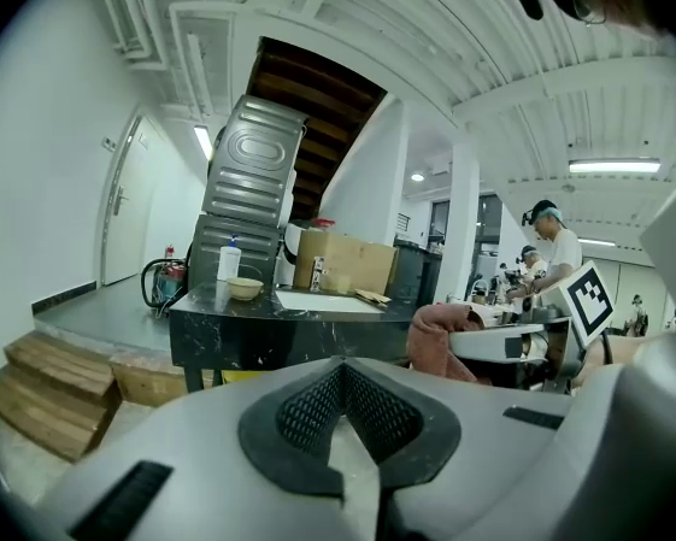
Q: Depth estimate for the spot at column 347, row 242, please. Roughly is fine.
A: around 1.06 m
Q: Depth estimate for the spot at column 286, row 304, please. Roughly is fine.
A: around 0.60 m
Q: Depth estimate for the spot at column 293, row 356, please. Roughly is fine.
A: around 0.46 m
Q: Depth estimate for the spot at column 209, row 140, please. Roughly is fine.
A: around 2.24 m
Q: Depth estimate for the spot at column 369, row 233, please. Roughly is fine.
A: around 1.65 m
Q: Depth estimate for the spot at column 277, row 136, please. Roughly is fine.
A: around 1.01 m
